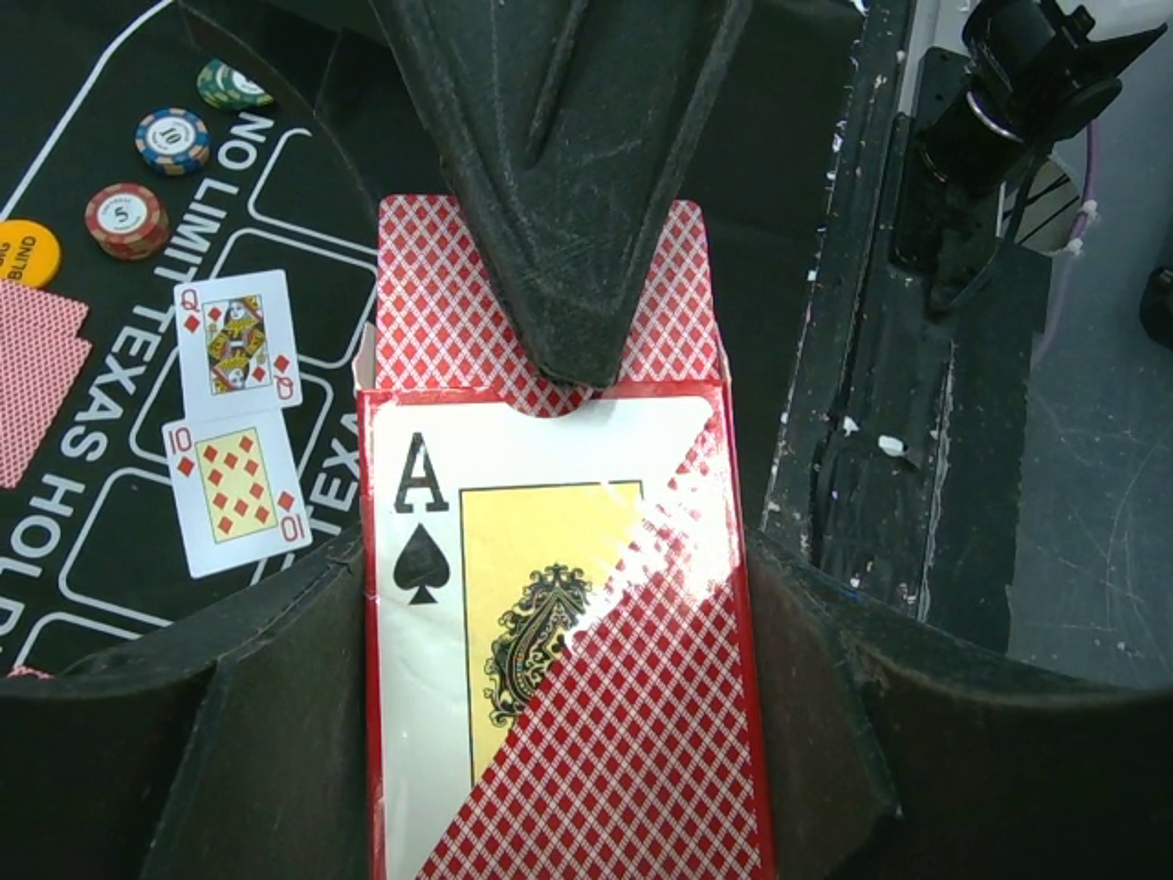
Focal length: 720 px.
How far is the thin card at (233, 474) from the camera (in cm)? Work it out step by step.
Real span ≈ 8.0 cm
Opposite edges: (222, 421), (252, 561)
Span in pixels = √((252 − 222)² + (561 − 421)²) = 143 px
Depth = focal length × real span ÷ span in pixels = 720 × 8.0 ÷ 143 = 40.3 cm
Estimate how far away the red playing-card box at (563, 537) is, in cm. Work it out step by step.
Real span ≈ 6.2 cm
Opposite edges: (367, 543), (741, 532)
Span in pixels = √((741 − 367)² + (543 − 532)²) = 374 px
Depth = focal length × real span ÷ span in pixels = 720 × 6.2 ÷ 374 = 11.9 cm
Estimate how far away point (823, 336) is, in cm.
46.4
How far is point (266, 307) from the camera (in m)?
0.419
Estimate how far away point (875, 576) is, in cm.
42.0
